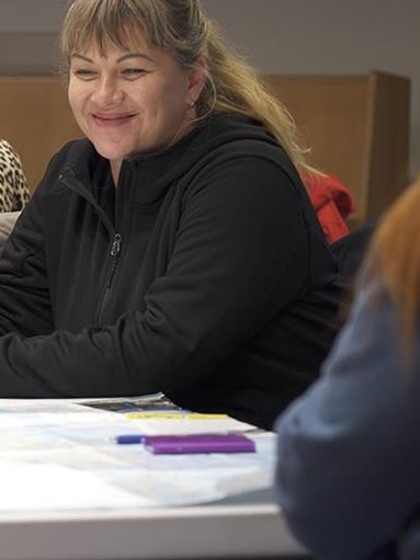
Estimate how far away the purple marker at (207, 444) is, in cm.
269.8
